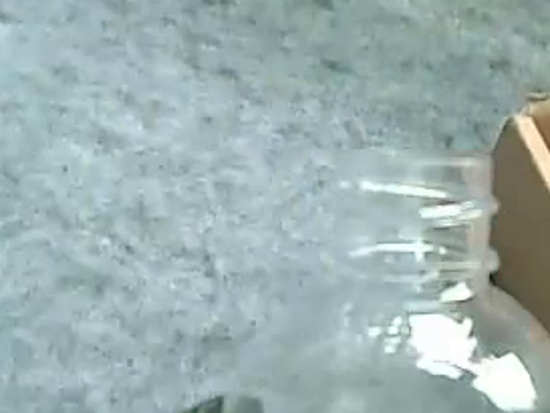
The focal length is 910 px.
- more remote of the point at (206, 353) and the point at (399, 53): The point at (399, 53)
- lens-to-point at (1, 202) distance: 22.7 centimeters
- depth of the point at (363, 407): 10.1 centimeters
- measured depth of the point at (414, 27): 29.5 centimeters
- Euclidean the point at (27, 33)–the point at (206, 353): 11.0 centimeters
